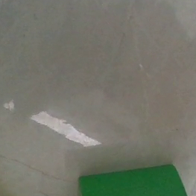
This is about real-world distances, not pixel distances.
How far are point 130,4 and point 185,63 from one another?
22 mm

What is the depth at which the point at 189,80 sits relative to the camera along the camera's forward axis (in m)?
0.076

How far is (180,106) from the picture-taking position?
0.081 metres

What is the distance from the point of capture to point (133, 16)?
64mm

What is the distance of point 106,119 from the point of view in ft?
0.255

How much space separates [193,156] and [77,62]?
0.053 meters

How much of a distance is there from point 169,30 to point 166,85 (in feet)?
0.049

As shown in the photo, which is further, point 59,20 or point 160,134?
point 160,134

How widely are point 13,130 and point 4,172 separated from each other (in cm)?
1.5

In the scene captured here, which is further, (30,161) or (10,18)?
(30,161)

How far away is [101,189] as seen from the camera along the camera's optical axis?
0.277ft

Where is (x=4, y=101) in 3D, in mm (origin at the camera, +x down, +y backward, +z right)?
(1, -69, -21)

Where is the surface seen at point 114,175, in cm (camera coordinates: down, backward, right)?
(2.3, -8.7, 0.5)

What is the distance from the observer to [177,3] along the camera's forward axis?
0.064 m

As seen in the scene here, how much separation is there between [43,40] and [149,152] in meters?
0.047

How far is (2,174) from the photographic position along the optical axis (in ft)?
0.264

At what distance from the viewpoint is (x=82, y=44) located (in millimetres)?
65

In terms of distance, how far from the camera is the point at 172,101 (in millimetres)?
79

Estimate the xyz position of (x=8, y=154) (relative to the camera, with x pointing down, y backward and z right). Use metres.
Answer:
(0.015, -0.077, -0.023)
